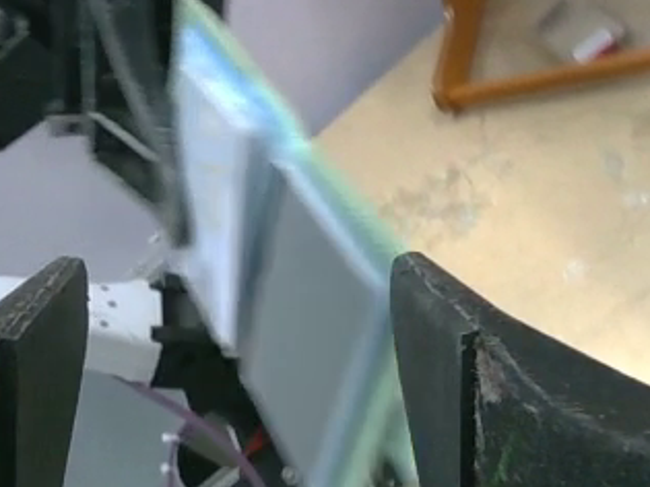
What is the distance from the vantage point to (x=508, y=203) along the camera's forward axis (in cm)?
68.2

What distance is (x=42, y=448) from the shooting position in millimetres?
110

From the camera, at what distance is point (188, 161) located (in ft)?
0.93

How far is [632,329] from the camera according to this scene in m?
0.57

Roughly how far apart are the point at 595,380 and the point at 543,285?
54.9 cm

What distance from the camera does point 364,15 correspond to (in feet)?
2.83

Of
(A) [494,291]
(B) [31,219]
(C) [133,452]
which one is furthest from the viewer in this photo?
(B) [31,219]

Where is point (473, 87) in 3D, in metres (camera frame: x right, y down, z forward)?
(0.132, -0.141, 0.735)

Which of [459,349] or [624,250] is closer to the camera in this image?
[459,349]

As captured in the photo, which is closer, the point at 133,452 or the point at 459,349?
the point at 459,349

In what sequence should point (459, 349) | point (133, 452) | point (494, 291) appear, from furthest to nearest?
point (133, 452) → point (494, 291) → point (459, 349)

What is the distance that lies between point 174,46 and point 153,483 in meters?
0.53

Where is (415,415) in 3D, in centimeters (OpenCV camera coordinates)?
(1.3, 2.6, 12.7)

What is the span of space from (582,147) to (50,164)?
52.3cm

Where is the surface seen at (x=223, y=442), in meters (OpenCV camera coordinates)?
(-0.085, 0.163, 0.678)

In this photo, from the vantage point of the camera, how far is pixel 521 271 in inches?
25.26

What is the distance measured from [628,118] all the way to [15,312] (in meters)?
0.62

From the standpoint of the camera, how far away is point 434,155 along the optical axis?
759 millimetres

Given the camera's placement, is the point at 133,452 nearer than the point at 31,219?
Yes

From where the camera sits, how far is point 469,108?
763 millimetres

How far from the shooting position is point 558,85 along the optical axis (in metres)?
0.70

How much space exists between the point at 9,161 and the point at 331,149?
0.34 meters

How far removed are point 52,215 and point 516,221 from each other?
0.49 m
